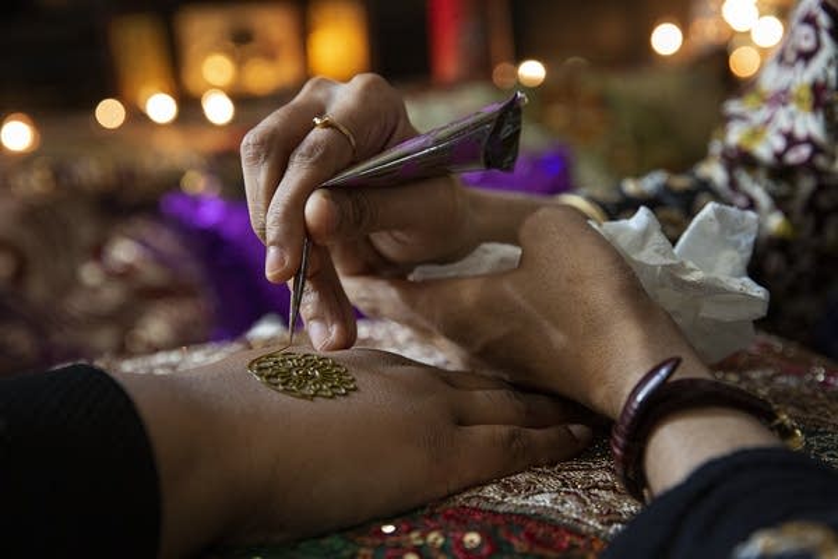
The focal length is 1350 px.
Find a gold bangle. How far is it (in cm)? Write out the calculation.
Position in the image: (583, 206)
Endpoints: (559, 194), (606, 218)
Apparent span = √((606 − 559)² + (218 − 194)²) = 53 px
True span ≈ 3.2 cm
Depth = focal length × true span ÷ apparent span = 1350 × 3.2 ÷ 53 = 81.5 cm
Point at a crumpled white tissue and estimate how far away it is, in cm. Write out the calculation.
Position in the image: (671, 273)
Endpoints: (419, 267), (766, 289)
Apparent span = √((766 − 419)² + (289 − 267)²) = 348 px
True span ≈ 15.7 cm
Depth = focal length × true span ÷ apparent span = 1350 × 15.7 ÷ 348 = 60.9 cm
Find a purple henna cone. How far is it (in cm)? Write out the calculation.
Position in the image: (446, 148)
Endpoints: (323, 185), (520, 125)
Apparent span = √((520 − 323)² + (185 − 125)²) = 206 px
True span ≈ 8.7 cm
Depth = focal length × true span ÷ apparent span = 1350 × 8.7 ÷ 206 = 57.0 cm
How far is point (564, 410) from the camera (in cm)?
58.9
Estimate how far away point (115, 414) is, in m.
0.475
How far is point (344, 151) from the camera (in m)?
0.595
